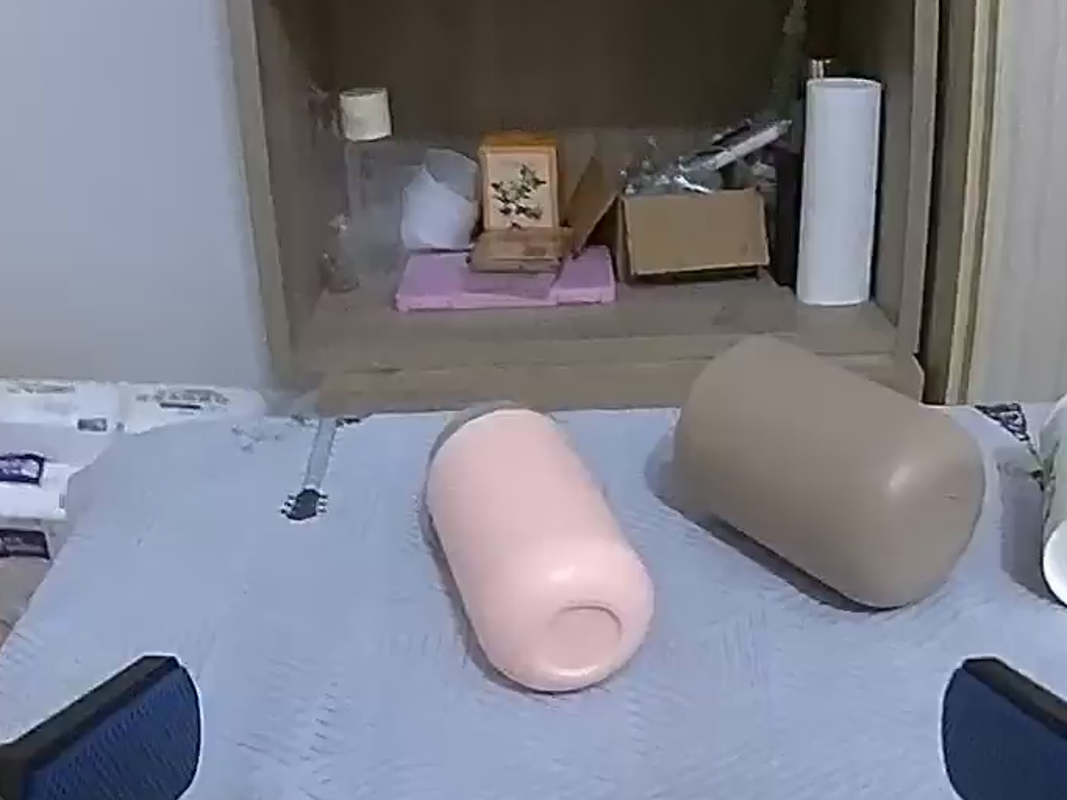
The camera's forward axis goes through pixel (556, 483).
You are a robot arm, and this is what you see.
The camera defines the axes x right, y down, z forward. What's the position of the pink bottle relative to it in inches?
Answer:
(-0.1, 2.2, 14.4)
